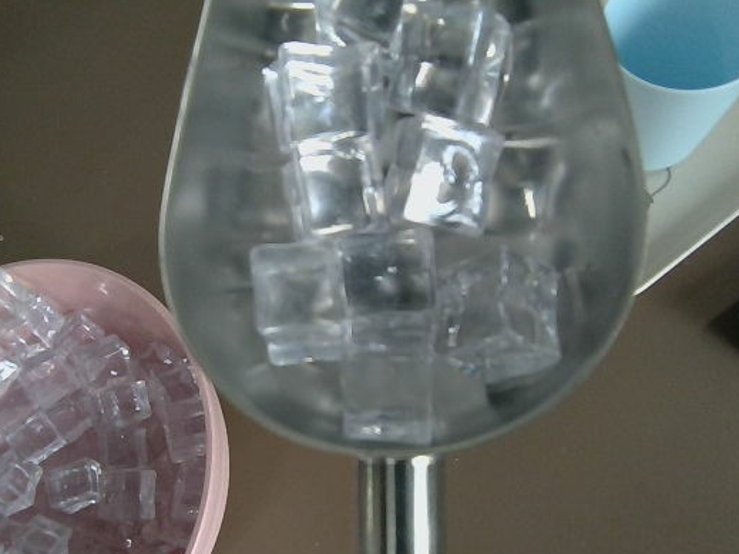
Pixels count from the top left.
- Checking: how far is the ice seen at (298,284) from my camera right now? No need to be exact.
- 0.13m.
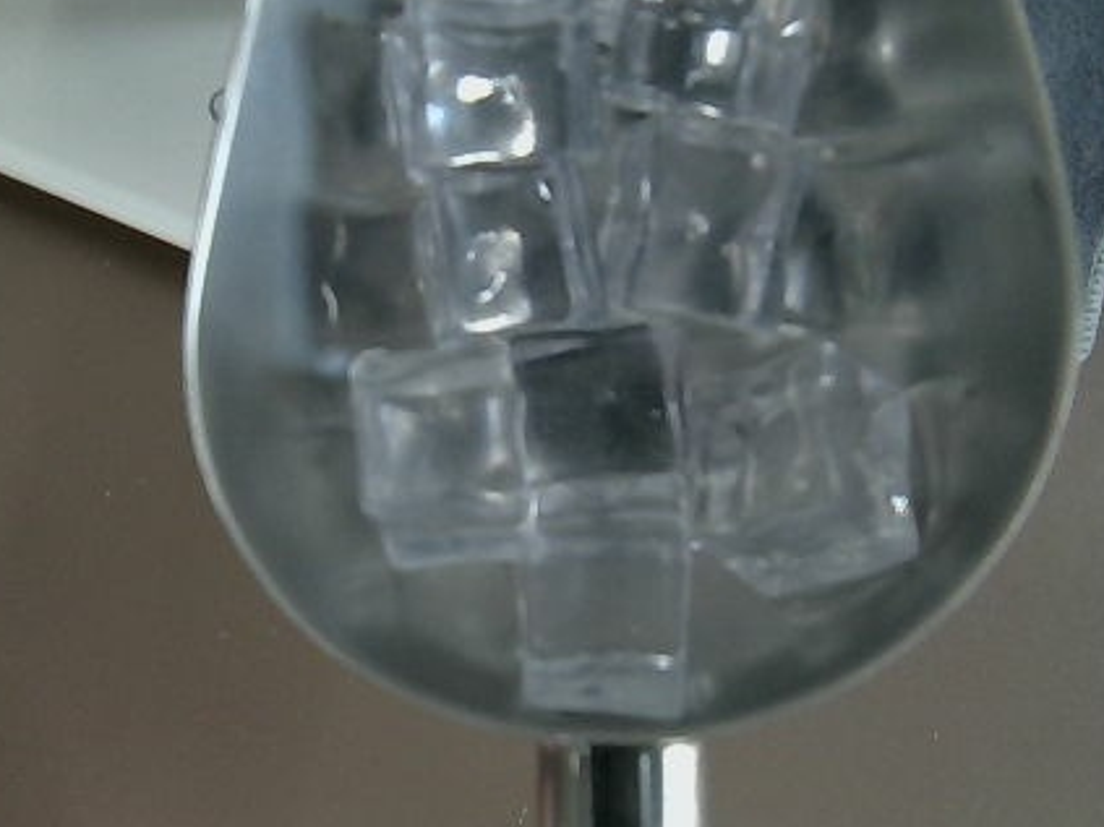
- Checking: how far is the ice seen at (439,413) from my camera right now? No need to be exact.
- 0.13m.
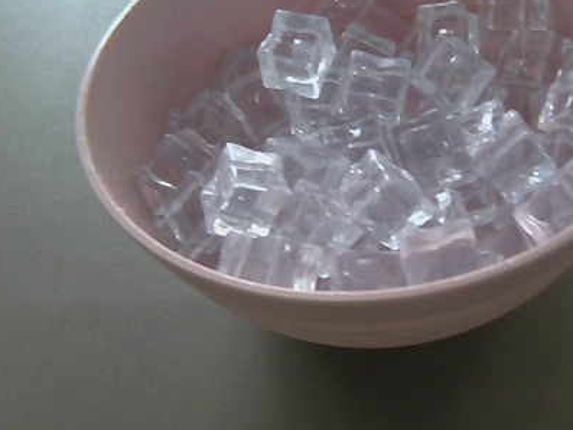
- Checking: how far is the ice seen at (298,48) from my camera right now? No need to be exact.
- 0.26m.
